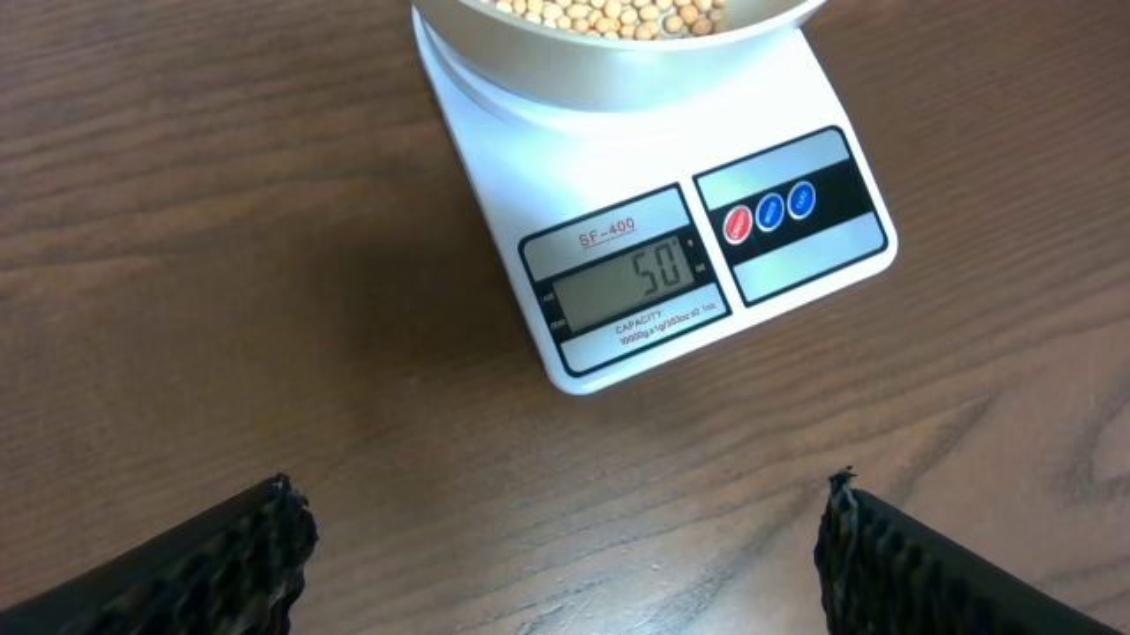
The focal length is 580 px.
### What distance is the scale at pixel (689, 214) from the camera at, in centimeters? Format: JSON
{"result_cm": 22.1}

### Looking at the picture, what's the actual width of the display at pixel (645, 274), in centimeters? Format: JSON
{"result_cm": 2.0}

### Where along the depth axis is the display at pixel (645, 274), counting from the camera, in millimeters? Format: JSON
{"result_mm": 217}

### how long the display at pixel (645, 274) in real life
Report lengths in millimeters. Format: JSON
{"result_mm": 51}

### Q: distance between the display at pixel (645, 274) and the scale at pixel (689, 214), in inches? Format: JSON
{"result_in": 1.2}

